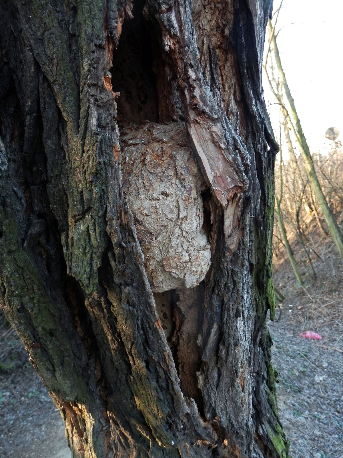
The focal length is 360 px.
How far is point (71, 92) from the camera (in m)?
0.40
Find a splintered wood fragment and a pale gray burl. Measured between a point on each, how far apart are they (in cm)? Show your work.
Splintered wood fragment: at (214, 163), depth ≈ 45.3 cm
Pale gray burl: at (166, 203), depth ≈ 45.3 cm
Offset across the image ≈ 7.9 cm
Depth offset = 45.3 - 45.3 = 0.0 cm
Distance = sqrt(offset across the image^2 + depth offset^2) = sqrt(7.9^2 + 0.0^2) = 7.9 cm
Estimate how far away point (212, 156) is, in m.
0.45
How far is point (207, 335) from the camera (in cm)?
50.6
